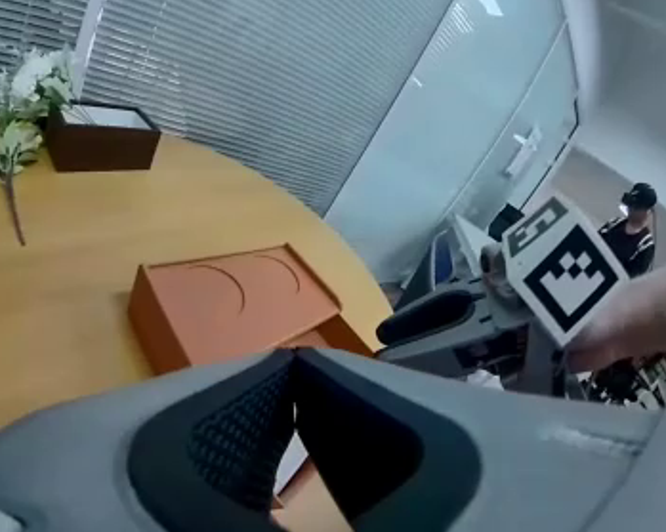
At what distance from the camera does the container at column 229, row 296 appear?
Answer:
34 cm
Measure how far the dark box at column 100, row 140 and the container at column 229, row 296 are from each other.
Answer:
40 cm
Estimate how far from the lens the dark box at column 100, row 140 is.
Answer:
39 cm
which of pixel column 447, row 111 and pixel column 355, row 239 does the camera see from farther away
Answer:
Pixel column 355, row 239
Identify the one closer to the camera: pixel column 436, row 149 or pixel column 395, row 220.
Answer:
Pixel column 436, row 149
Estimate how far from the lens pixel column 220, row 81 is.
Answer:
70 cm
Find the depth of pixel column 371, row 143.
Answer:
120 cm
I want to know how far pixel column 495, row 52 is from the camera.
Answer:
118 cm
